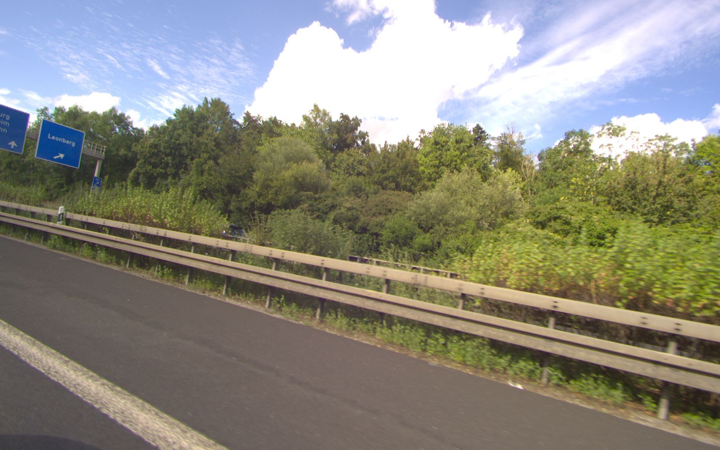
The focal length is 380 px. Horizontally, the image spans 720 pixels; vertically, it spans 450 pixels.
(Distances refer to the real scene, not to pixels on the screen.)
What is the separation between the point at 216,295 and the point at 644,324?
7711 millimetres

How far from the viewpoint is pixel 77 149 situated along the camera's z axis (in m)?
42.2

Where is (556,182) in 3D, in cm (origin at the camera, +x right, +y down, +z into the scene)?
(1919, -402, 3792)

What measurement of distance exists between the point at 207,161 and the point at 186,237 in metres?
31.6

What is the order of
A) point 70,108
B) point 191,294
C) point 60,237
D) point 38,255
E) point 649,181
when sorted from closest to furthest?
point 191,294 < point 38,255 < point 60,237 < point 649,181 < point 70,108

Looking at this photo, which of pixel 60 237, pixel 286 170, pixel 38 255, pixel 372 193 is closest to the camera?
pixel 38 255

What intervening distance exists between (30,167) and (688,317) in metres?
78.1

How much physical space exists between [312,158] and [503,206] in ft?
57.7

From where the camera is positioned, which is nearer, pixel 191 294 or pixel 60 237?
pixel 191 294

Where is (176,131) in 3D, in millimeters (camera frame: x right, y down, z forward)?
(-19993, -9824, 42057)

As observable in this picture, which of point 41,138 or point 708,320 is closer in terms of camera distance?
point 708,320

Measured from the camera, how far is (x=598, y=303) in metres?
5.26

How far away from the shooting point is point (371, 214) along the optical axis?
1182 inches

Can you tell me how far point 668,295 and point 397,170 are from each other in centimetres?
3237

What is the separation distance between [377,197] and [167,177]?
2465 centimetres

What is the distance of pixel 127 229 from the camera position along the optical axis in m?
10.6

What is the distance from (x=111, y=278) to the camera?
26.6 ft

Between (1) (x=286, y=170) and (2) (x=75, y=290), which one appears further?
(1) (x=286, y=170)

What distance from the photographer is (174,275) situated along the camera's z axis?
1013 cm

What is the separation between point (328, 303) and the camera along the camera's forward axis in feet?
25.0

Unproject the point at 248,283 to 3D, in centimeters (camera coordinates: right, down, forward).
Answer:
(-268, 135, 914)

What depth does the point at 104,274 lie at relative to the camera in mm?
8494

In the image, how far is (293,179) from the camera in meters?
32.0
